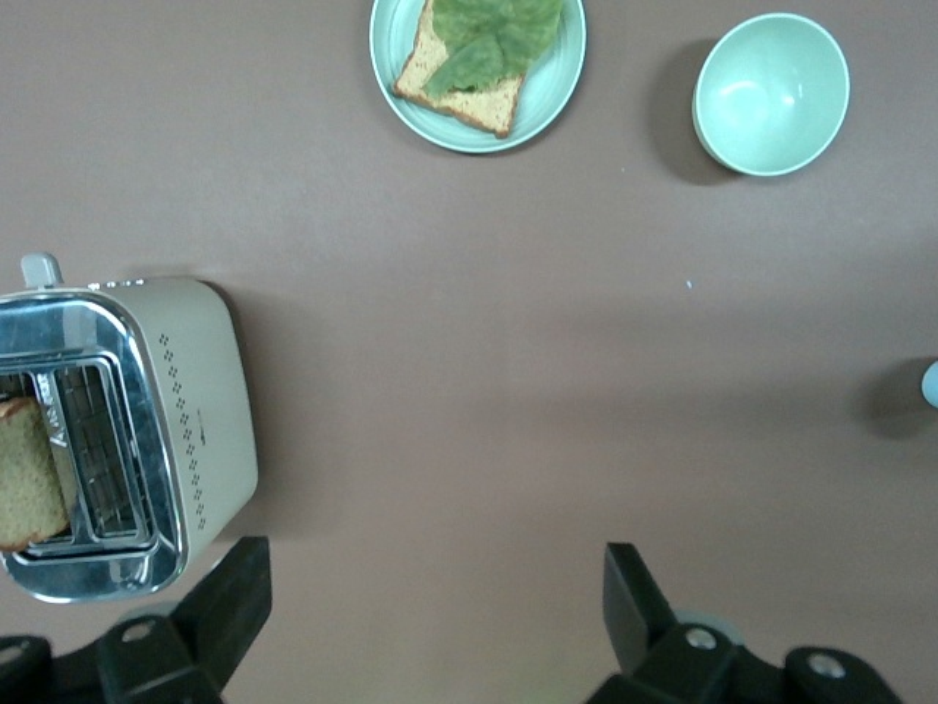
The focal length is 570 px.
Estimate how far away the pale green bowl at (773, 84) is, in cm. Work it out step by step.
True span: about 13.0 cm
Edges: (695, 94), (847, 94)
Apparent span = 847 - 695 = 152 px
Distance from the camera = focal length * true span / apparent span = 570 * 13.0 / 152 = 48.8 cm
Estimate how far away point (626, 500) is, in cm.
62.8
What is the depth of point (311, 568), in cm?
64.6
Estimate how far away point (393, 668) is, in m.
0.670
